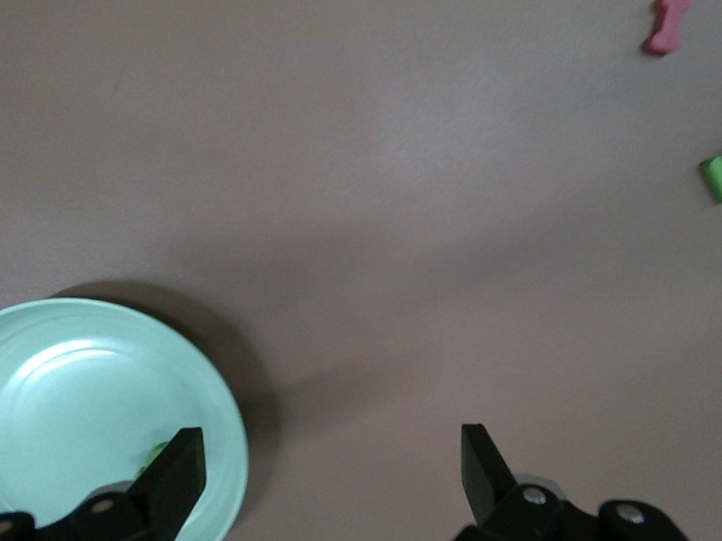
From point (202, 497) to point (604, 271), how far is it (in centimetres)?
30.5

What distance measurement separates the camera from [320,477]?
0.300 meters

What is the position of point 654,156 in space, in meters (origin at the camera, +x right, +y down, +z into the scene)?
(0.187, -0.075, 0.277)

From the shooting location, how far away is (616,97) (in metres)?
0.270

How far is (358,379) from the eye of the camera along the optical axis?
0.290 metres

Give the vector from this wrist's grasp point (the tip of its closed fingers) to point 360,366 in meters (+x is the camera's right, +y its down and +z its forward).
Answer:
(0.009, 0.003, 0.125)

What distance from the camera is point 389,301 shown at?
0.283 metres

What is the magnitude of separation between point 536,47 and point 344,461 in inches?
11.57

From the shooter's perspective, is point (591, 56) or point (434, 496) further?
point (434, 496)

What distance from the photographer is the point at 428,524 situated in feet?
1.015

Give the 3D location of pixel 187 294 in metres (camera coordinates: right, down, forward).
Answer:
(-0.111, 0.014, 0.276)

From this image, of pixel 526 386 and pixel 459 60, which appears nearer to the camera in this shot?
pixel 459 60

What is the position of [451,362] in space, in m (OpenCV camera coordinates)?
(0.059, 0.060, 0.291)

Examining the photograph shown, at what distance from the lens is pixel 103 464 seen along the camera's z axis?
0.284 metres

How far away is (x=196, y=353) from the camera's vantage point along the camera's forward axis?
25.3cm

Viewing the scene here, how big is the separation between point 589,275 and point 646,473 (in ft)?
0.512

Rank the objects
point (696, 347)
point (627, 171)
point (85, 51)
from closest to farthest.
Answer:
point (85, 51) < point (627, 171) < point (696, 347)

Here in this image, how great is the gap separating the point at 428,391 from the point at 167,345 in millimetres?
170

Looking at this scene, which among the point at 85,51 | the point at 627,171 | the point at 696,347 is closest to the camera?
the point at 85,51

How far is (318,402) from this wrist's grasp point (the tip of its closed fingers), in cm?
13.2

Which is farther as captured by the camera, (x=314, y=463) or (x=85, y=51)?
(x=314, y=463)

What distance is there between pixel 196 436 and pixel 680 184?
316 millimetres

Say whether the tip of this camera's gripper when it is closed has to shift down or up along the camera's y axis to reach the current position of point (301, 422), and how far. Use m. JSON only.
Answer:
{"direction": "down", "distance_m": 0.041}

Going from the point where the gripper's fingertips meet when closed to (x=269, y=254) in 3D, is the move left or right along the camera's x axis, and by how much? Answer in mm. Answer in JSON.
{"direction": "left", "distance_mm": 48}

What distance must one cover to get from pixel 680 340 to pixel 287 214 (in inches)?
11.02

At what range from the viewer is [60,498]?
0.285 meters

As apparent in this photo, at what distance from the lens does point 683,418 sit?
0.307 metres
